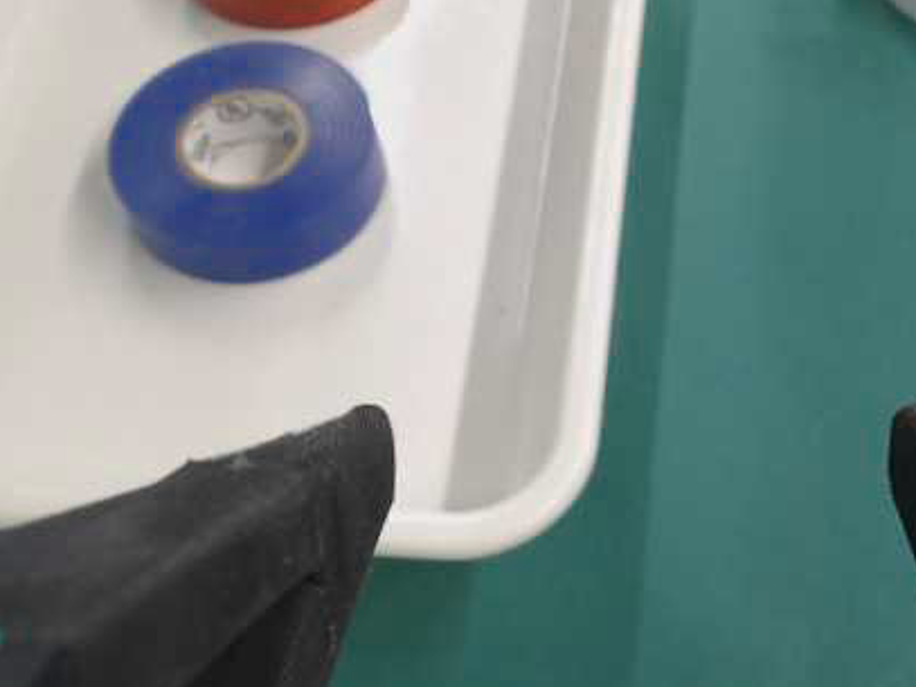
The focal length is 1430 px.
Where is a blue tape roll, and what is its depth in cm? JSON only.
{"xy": [246, 161], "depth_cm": 41.8}
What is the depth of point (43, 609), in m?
0.100
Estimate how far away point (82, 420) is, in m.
0.384
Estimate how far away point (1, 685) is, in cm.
9.1
